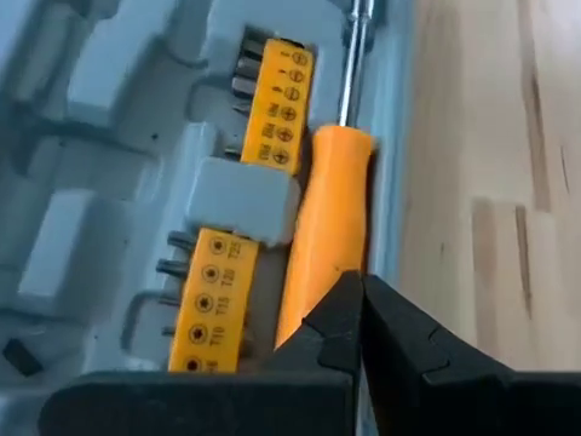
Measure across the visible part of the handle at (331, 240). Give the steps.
True size: about 2.0 cm
Endpoints: (295, 233), (363, 247)
Size in pixels = sqrt((363 - 295)^2 + (247 - 233)^2) = 69 px
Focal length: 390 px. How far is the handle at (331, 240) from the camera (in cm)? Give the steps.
Depth = focal length * true size / size in pixels = 390 * 2.0 / 69 = 11.3 cm
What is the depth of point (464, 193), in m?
0.162
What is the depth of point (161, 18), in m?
0.124
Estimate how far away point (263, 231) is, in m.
0.111
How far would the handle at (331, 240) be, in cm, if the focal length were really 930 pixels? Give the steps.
Depth = focal length * true size / size in pixels = 930 * 2.0 / 69 = 27.0 cm
